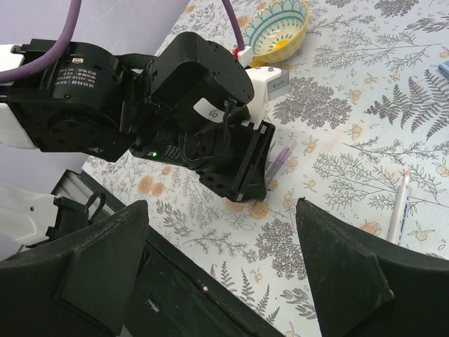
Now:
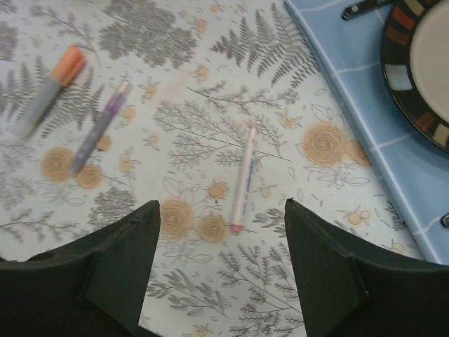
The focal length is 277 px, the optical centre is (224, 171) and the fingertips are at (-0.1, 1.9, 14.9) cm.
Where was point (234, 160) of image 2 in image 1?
[386, 203]
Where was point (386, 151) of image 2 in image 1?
out of view
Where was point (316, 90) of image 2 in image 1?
out of view
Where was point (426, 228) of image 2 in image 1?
out of view
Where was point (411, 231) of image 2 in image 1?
out of view
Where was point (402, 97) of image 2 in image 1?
out of view
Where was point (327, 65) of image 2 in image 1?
out of view
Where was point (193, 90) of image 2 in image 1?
[348, 145]
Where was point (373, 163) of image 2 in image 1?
out of view
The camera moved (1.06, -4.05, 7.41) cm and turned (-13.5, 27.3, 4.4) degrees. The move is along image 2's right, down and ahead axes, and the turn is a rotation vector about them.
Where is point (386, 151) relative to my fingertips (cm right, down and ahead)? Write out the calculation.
In image 1: out of view, so can't triangulate
Depth ≈ 25.5 cm
Right of the camera ≈ 15.1 cm
Down from the camera ≈ -1.9 cm
From the fingertips = (right, down, depth) - fingertips = (15.1, -1.9, 25.5) - (-0.1, 1.9, 14.9) = (15.2, -3.8, 10.6) cm
Would closing now pinch that exact spot? no
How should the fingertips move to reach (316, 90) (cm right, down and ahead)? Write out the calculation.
In image 1: out of view, so can't triangulate
Depth ≈ 28.8 cm
Right of the camera = (x - centre x) × depth / focal length = (316 - 224) × 28.8 / 277 = 9.6 cm
Down from the camera = (y - centre y) × depth / focal length = (90 - 171) × 28.8 / 277 = -8.4 cm
From the fingertips = (right, down, depth) - fingertips = (9.6, -8.4, 28.8) - (-0.1, 1.9, 14.9) = (9.7, -10.3, 13.9) cm
Would closing now pinch that exact spot? no
